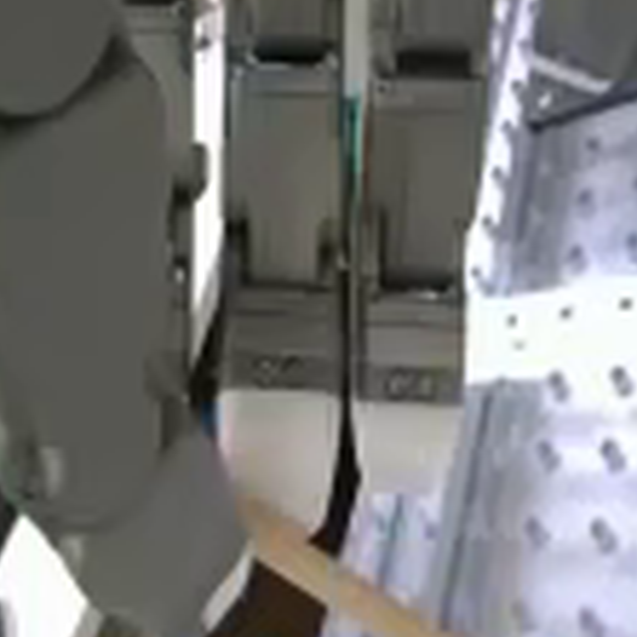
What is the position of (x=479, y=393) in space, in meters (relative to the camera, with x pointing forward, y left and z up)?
(0.364, -0.071, -0.025)

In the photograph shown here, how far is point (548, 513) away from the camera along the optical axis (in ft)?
1.019

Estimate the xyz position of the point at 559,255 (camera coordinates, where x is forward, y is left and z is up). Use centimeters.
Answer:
(36.7, -10.8, 2.2)

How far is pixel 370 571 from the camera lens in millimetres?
347

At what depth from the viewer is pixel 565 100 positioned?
1.325 ft

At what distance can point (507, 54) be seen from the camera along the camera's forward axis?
470 mm

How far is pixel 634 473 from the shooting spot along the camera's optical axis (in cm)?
29.4

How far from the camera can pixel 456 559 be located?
0.332 m

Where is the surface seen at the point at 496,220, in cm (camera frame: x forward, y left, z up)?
(40.6, -8.9, 3.8)

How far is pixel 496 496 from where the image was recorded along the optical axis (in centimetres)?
33.1

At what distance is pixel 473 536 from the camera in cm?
33.1

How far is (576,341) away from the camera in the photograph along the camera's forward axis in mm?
337
